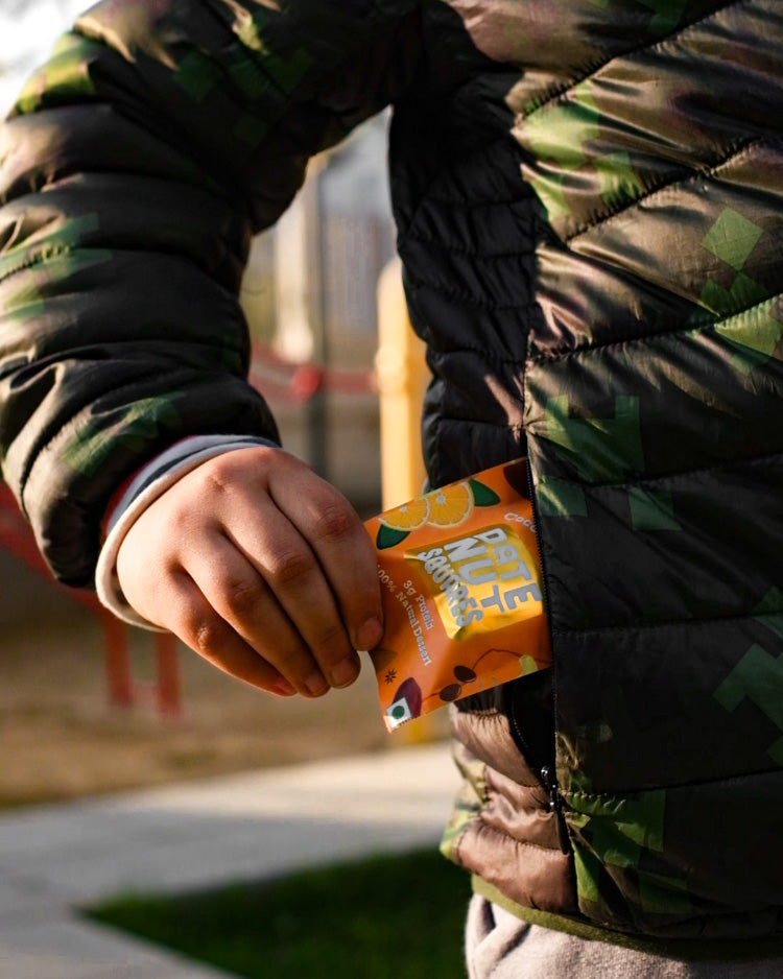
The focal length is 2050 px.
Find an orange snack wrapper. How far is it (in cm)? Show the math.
Position in the image: (458, 593)
Opposite edges: (427, 712), (496, 466)
Size in pixels = √((496 - 427)² + (712 - 466)²) = 255 px
Real size ≈ 8.2 cm
Distance from the camera = focal length × real size / size in pixels = 2050 × 8.2 / 255 = 65.9 cm
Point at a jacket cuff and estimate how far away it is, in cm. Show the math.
Position in the image: (143, 498)
Opposite edges: (97, 592), (206, 435)
Size in pixels = √((206 - 97)² + (592 - 435)²) = 191 px
Real size ≈ 6.4 cm
Distance from the camera = focal length × real size / size in pixels = 2050 × 6.4 / 191 = 68.7 cm
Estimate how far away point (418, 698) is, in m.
0.65
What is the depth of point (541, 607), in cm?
65.8
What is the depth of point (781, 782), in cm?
65.5
